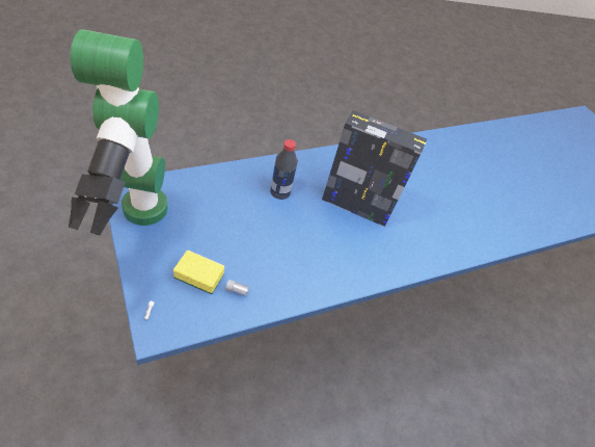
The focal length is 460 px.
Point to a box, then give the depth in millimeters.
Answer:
(372, 167), 1170 millimeters

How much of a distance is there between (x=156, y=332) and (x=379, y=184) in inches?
25.67

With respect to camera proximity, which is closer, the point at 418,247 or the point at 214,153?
the point at 418,247

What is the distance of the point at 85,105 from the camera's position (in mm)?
2631

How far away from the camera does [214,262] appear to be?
1079mm

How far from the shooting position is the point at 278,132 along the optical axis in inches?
108.47

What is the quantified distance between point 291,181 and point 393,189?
0.27 metres

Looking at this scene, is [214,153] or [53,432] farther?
[214,153]

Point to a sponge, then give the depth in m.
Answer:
(198, 271), 1.056 m

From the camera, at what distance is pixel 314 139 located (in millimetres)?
2764

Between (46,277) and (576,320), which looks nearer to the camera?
(46,277)

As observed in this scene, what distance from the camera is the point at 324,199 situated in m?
1.31

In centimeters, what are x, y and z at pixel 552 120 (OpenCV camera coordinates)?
(95.0, -38.5, 177.7)

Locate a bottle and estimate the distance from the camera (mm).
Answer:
(284,171), 1210 mm

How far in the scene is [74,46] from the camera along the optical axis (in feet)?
2.42

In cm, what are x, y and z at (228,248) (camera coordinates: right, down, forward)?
(-17.3, 6.4, 115.6)

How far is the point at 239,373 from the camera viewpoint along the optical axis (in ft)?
5.86

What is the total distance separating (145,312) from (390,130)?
0.71 m

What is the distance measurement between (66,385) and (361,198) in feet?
4.19

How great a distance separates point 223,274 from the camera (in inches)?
43.43
